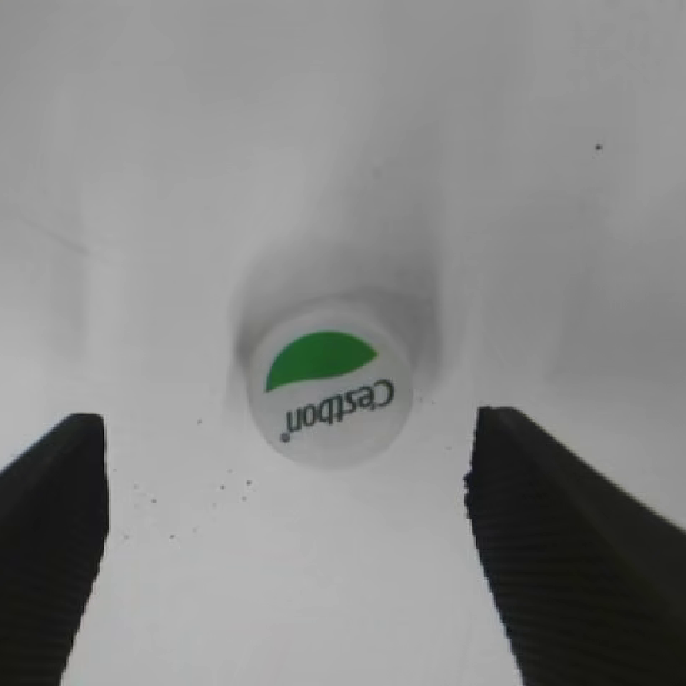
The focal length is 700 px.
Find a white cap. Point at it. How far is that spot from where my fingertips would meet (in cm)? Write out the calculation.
Where the fingertips would meet: pixel (291, 464), depth ≈ 12.1 cm
White cap: pixel (330, 386), depth ≈ 12.4 cm
Forward = object depth − fingertip depth = 12.4 − 12.1 = 0.3 cm
Right of the fingertips ≈ 0.7 cm
Down from the fingertips ≈ -1.3 cm
Distance = √(forward² + right² + down²) = √(0.3² + 0.7² + (-1.3)²) = 1.5 cm
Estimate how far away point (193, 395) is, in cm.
14.1
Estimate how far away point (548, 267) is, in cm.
12.9
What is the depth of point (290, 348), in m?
0.123
